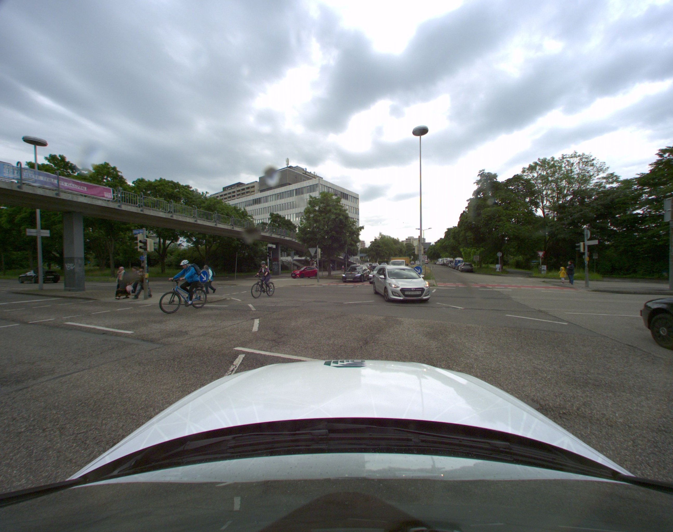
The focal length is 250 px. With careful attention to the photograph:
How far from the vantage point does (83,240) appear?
15.8 metres

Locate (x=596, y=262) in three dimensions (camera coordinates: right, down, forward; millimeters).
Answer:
(27957, -207, 27606)

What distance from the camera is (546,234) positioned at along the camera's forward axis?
31241 mm

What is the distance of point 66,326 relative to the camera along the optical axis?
21.7ft

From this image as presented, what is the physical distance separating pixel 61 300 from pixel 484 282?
25.7 m

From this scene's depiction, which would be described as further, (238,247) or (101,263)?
(101,263)

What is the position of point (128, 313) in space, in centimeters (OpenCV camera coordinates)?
(-699, 161, 828)

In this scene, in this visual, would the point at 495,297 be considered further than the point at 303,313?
Yes

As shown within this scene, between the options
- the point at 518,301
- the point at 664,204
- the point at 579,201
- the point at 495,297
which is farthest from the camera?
the point at 579,201

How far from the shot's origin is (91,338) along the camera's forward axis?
548 cm

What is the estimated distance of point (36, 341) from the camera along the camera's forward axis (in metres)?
5.23

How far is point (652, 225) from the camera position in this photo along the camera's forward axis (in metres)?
23.0

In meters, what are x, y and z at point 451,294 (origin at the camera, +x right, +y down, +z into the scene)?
(5.40, 1.46, 12.36)

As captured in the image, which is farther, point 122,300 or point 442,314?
point 122,300

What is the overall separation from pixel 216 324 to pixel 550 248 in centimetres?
4391

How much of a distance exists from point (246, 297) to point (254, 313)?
484 cm

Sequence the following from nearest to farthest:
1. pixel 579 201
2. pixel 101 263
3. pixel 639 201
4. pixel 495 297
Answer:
1. pixel 495 297
2. pixel 639 201
3. pixel 579 201
4. pixel 101 263

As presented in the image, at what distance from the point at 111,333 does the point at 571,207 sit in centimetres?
3876

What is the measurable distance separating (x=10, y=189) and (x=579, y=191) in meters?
45.3

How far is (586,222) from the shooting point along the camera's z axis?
25773 mm

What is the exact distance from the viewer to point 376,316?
746cm

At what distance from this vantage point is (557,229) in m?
28.0

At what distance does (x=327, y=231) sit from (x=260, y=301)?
1486cm
